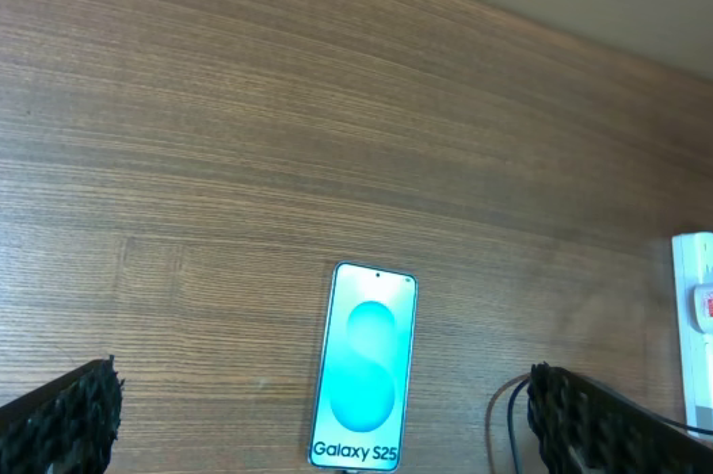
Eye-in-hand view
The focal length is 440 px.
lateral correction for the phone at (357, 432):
right
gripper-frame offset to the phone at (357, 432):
1.8 cm right; 19.7 cm down; 14.9 cm forward
